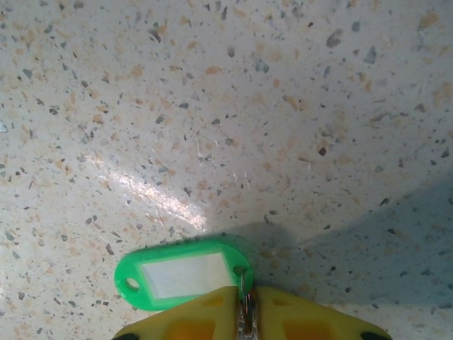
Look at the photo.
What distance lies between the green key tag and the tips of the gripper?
2.1 centimetres
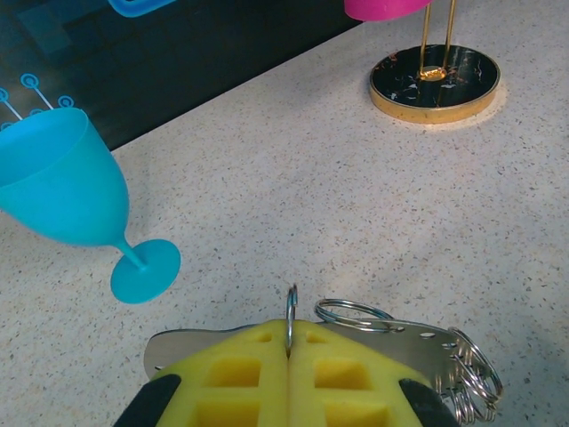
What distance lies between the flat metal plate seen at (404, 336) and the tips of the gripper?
3.6 centimetres
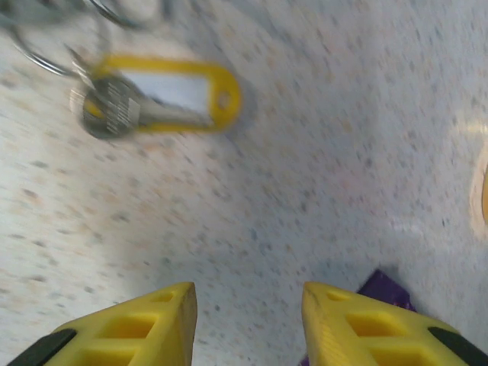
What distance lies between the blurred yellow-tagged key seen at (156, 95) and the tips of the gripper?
6.9 centimetres
